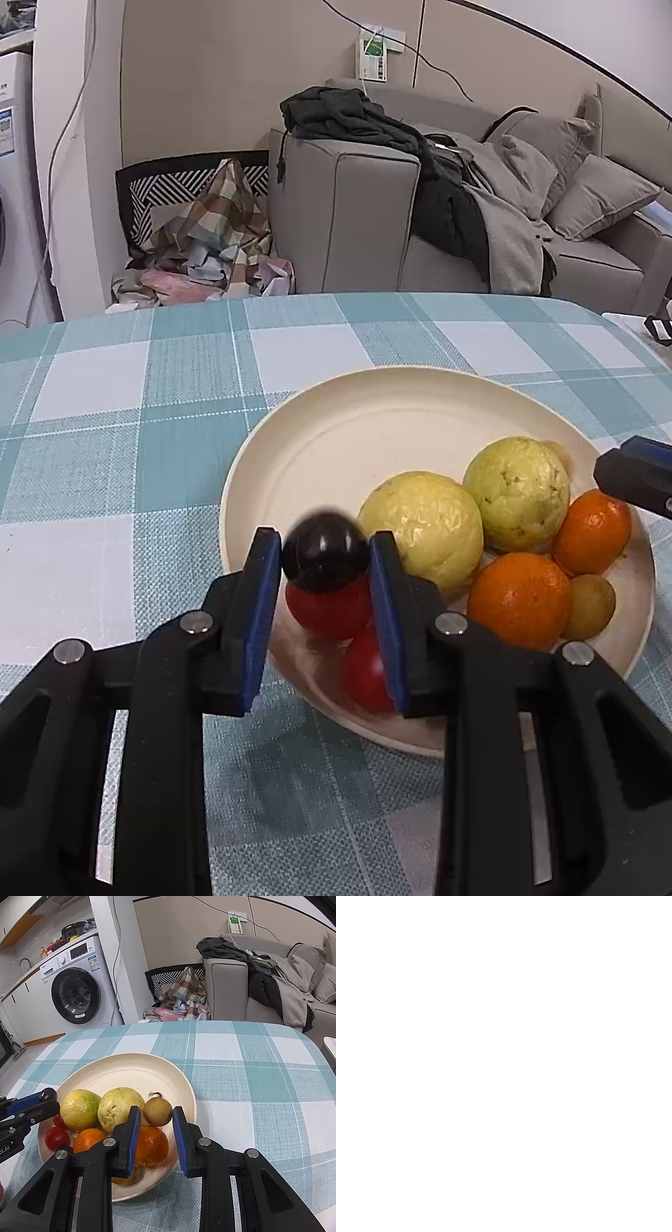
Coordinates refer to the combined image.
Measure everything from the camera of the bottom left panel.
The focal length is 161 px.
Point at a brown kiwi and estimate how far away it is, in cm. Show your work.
Location: (157, 1111)
Edge pixels: (147, 1100), (168, 1123)
Size in pixels = √((168 − 147)² + (1123 − 1100)²) = 31 px
Physical size ≈ 2.4 cm
Depth = focal length × physical size ÷ size in pixels = 161 × 2.4 ÷ 31 = 12.5 cm
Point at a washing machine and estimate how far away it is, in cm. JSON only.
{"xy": [75, 993], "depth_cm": 118.2}
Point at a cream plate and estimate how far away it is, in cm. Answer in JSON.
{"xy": [127, 1069], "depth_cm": 23.4}
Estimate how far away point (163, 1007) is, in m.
1.350
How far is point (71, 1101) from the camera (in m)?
0.152
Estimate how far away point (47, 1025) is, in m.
1.418
